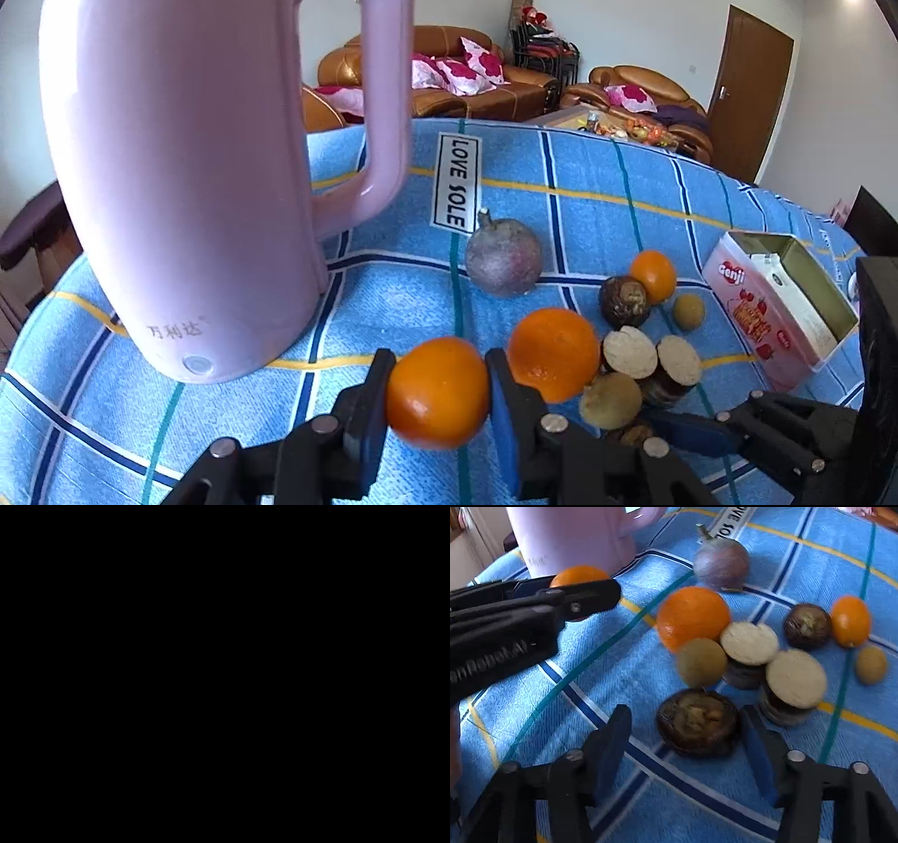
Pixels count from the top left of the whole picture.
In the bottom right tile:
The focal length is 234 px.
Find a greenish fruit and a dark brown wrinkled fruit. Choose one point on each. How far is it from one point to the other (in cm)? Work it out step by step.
Greenish fruit: at (702, 662), depth ≈ 11.3 cm
Dark brown wrinkled fruit: at (698, 721), depth ≈ 10.3 cm
Gap across the image ≈ 2.7 cm
Depth gap = 11.3 - 10.3 = 1.0 cm
Distance = √(gap across the image² + depth gap²) = √(2.7² + 1.0²) = 2.9 cm
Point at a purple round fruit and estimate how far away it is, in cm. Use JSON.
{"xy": [720, 563], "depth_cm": 17.0}
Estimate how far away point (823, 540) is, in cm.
18.9
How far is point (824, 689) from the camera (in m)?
0.099
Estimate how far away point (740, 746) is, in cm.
11.1
